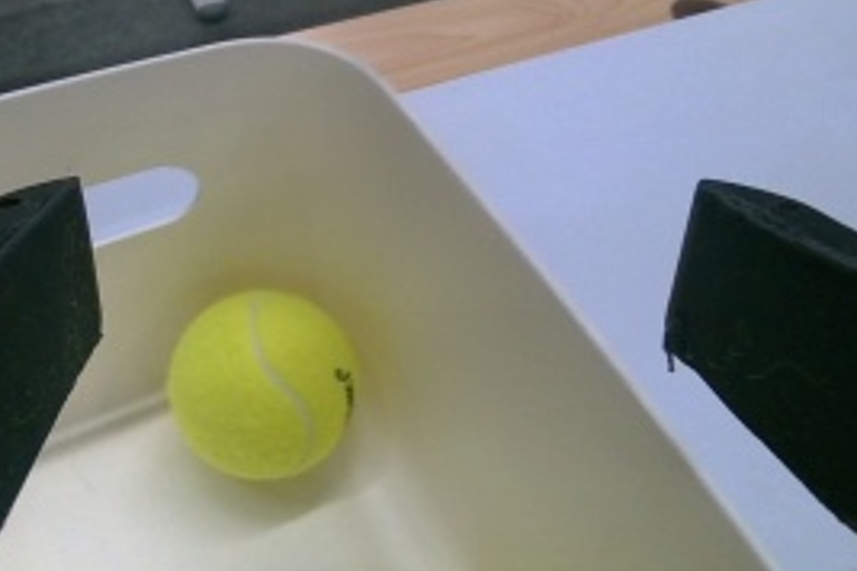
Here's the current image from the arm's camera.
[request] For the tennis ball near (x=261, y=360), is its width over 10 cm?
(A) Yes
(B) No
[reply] (B) No
